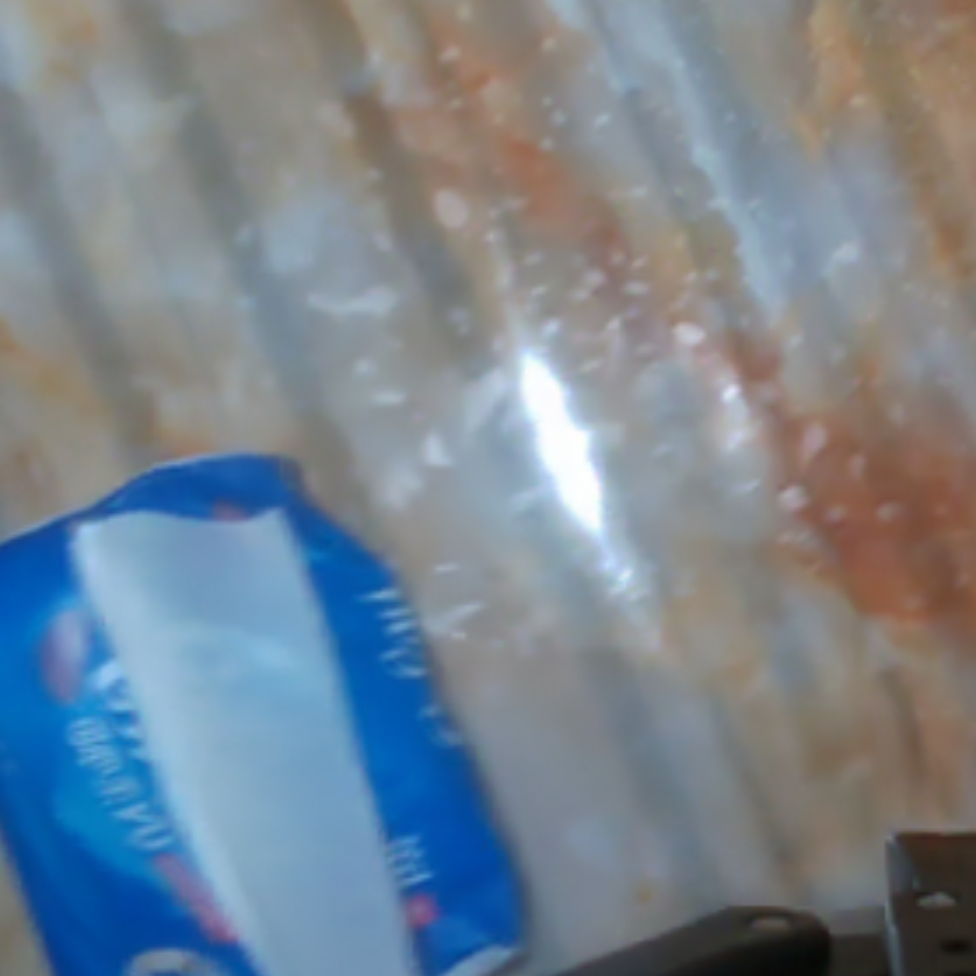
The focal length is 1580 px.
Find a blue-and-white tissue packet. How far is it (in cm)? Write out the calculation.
Location: (215, 757)
Edge pixels: (14, 866), (431, 694)
Span in the image = sqrt((431 - 14)^2 + (866 - 694)^2) = 451 px
Real span: about 10.1 cm
Depth = focal length * real span / span in the image = 1580 * 10.1 / 451 = 35.4 cm
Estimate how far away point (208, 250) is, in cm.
42.8
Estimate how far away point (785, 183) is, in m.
0.436
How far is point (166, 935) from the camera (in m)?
0.354
